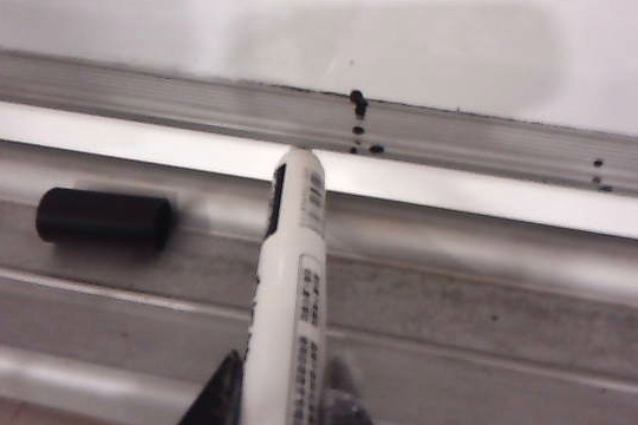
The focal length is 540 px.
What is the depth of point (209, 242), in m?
0.15
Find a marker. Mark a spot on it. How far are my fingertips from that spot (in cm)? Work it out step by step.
Where the fingertips would meet: pixel (280, 369), depth ≈ 9.6 cm
Marker: pixel (282, 383), depth ≈ 8.6 cm
Forward = object depth - fingertip depth = 8.6 - 9.6 = -1.0 cm
Right of the fingertips ≈ 0.1 cm
Down from the fingertips ≈ -0.2 cm
Straight-line distance = √(forward² + right² + down²) = √((-1.0)² + 0.1² + (-0.2)²) = 1.0 cm
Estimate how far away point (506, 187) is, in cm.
14.4
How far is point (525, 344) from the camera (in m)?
0.13
